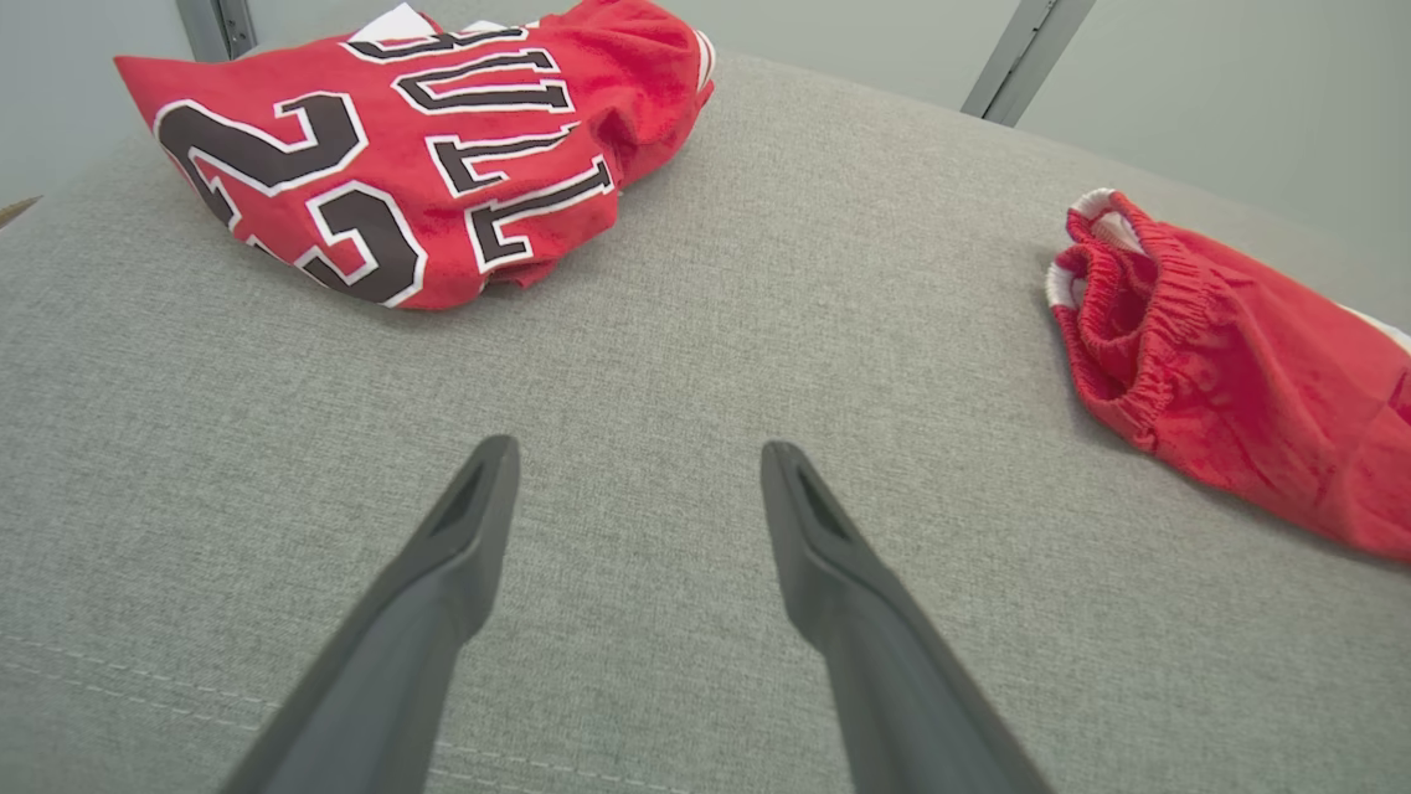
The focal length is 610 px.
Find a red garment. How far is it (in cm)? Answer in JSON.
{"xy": [415, 163], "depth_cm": 20.1}
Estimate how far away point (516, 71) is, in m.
0.22
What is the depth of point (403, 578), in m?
0.07
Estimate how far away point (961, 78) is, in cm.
73.4
